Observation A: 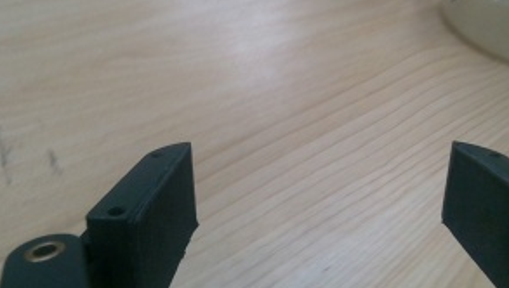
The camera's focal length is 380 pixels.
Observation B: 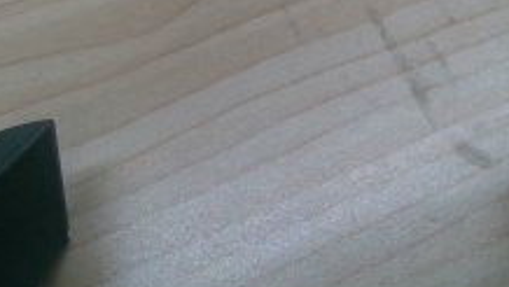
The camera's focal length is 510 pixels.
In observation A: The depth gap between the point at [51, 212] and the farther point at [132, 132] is 3.1 centimetres.
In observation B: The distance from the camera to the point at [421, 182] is 10.7 centimetres.
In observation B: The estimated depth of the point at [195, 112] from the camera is 11.3 centimetres.
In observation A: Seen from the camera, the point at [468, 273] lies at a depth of 16.6 centimetres.
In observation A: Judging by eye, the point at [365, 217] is 18.4 centimetres from the camera.
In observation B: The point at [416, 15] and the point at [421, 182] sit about 4.2 centimetres from each other.
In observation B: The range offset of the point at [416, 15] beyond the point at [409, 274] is 2.0 centimetres.
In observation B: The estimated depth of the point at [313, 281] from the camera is 10.0 centimetres.
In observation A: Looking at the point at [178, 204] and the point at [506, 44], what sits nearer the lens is the point at [178, 204].
